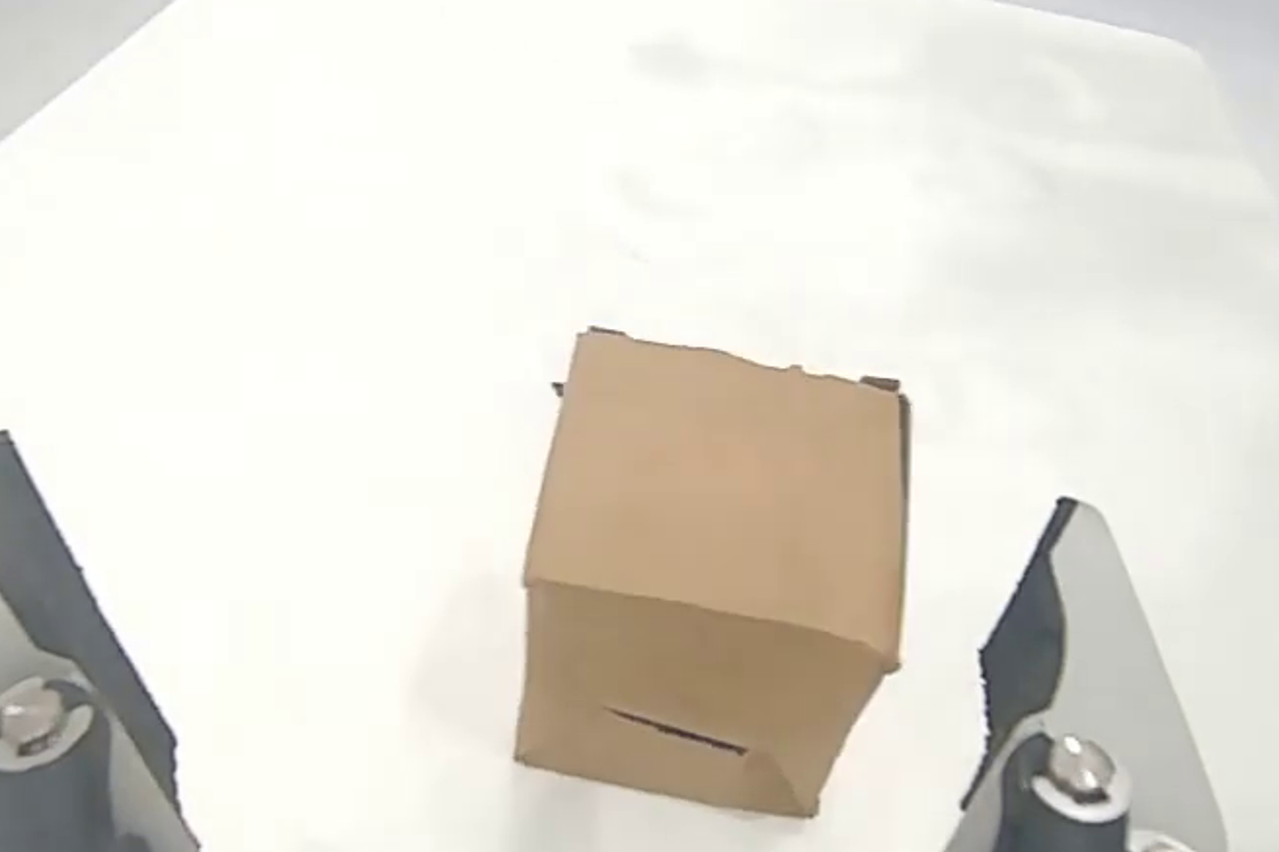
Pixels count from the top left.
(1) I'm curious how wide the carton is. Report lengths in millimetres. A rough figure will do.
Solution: 74 mm
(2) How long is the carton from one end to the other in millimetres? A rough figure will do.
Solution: 108 mm
